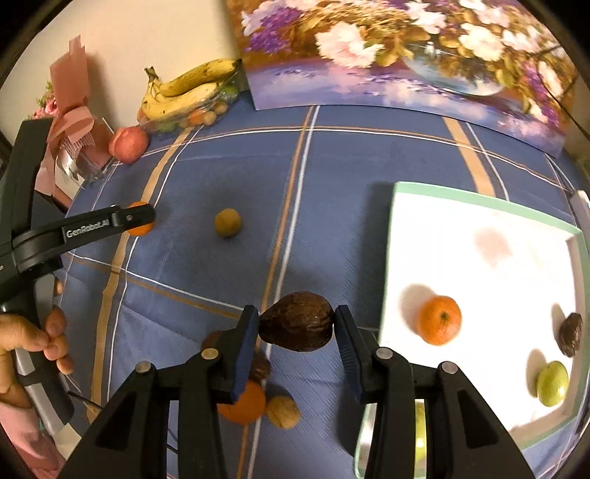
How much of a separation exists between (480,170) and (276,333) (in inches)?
10.85

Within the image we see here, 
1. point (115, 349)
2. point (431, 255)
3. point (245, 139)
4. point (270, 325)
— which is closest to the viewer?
point (270, 325)

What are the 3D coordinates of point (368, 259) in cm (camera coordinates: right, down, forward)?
(6.1, 0.5, 18.0)

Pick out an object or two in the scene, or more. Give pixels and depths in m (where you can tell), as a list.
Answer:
- painting (405, 62)
- blue tablecloth (332, 206): 0.205 m
- tangerine (441, 320): 0.121 m
- small yellow-brown fruit (227, 221): 0.203 m
- white tray (479, 235): 0.160 m

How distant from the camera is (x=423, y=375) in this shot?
67 millimetres

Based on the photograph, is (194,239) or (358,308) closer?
(358,308)

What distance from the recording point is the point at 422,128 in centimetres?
22.8

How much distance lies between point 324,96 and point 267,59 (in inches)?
3.98

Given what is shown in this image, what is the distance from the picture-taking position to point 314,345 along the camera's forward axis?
11.2 cm

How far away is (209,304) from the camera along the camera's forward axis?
0.630 ft

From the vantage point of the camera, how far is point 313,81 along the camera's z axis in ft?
0.82

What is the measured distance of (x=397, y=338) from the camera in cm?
14.8

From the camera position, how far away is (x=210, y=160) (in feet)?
0.89

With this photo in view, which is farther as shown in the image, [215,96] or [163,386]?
[215,96]

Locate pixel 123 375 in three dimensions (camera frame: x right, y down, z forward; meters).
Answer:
(-0.196, 0.141, 0.176)

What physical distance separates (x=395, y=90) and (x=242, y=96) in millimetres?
275

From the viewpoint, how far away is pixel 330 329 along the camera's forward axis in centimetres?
11.3

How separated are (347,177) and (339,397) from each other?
0.20 metres
